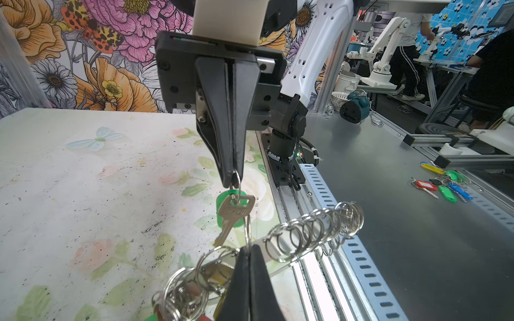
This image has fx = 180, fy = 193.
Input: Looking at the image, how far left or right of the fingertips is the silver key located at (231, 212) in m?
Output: left 0.011 metres
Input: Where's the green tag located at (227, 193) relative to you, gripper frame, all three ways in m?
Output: left 0.013 metres, then up 0.015 metres, then forward 0.032 metres
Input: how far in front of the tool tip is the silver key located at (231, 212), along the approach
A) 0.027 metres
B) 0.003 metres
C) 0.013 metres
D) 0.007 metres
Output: A) 0.027 metres
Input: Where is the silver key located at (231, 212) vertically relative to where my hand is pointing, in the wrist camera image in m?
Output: up 0.004 metres
